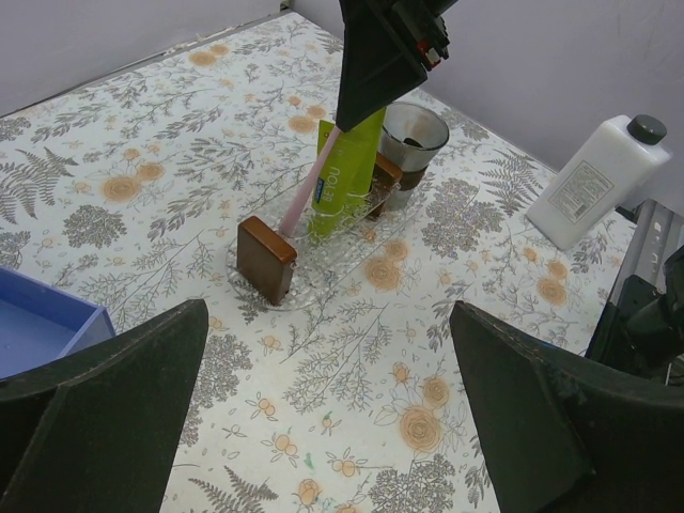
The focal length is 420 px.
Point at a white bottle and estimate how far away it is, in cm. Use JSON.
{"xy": [623, 154], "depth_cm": 45.5}
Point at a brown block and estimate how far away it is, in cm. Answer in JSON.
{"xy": [267, 257], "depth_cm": 37.7}
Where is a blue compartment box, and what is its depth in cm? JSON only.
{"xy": [48, 325], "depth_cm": 37.0}
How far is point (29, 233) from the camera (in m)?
0.422
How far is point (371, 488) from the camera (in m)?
0.351
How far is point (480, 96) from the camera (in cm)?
72.4
